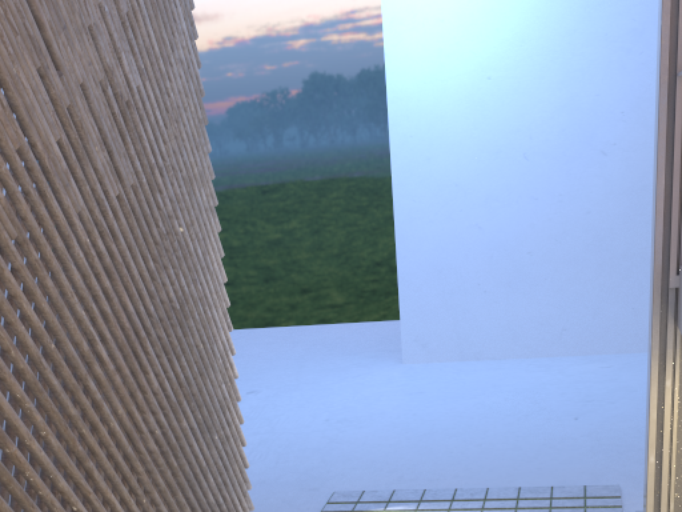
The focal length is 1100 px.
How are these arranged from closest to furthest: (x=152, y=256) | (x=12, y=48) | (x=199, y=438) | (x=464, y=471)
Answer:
(x=12, y=48), (x=152, y=256), (x=199, y=438), (x=464, y=471)

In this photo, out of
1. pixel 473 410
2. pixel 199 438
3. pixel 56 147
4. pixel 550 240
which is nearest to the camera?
pixel 56 147

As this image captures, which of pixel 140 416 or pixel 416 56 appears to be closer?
pixel 140 416

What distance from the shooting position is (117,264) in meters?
3.69

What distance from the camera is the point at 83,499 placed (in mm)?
3244

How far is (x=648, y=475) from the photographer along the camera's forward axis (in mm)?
3321

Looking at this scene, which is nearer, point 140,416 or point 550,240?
point 140,416

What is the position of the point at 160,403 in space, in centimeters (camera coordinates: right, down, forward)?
(-65, 51, 402)

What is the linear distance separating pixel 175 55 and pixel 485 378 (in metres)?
4.78

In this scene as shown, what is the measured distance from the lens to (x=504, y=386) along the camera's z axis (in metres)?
8.58

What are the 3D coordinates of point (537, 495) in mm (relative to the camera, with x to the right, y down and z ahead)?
(1045, 1217, 5741)

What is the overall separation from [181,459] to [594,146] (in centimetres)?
600

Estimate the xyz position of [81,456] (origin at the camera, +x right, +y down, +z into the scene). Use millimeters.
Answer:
(-727, 541, 3070)

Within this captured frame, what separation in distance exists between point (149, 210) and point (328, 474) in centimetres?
277

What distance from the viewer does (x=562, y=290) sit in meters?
9.50

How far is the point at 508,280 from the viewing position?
958 cm

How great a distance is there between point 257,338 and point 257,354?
101 centimetres

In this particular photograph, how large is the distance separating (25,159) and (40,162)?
0.12 meters

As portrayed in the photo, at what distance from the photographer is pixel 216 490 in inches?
185

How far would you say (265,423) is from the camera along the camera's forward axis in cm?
801

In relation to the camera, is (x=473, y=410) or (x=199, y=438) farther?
(x=473, y=410)

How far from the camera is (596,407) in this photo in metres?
7.64

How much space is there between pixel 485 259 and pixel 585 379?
4.94 feet
